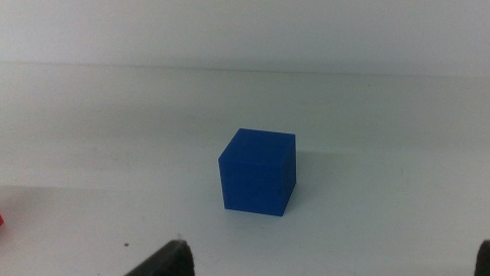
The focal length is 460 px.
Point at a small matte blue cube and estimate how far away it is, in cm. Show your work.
Location: (257, 160)
Endpoints: (252, 212), (261, 130)
Apparent size = √((261 - 252)² + (212 - 130)²) = 82 px
True size ≈ 6.9 cm
Depth = focal length · true size / apparent size = 460 · 6.9 / 82 = 38.7 cm
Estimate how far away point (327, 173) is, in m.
0.441
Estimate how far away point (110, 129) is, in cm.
49.8
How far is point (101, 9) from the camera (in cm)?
62.1
